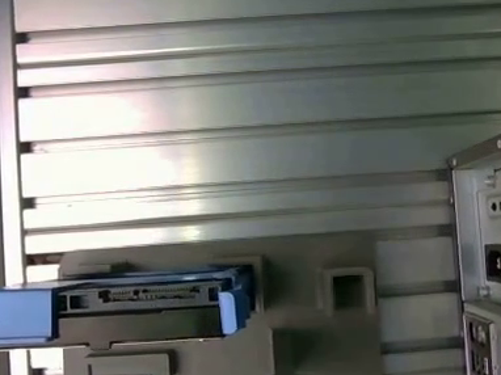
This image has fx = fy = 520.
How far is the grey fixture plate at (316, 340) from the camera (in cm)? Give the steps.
Physical span ~ 21.6 cm
Opposite edges: (65, 370), (379, 349)
Span in pixels = sqrt((379 - 65)**2 + (370 - 349)**2) = 315 px
Depth = focal length * physical span / span in pixels = 520 * 21.6 / 315 = 35.7 cm
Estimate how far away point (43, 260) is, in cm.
36.8
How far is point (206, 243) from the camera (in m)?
0.365
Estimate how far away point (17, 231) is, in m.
0.364
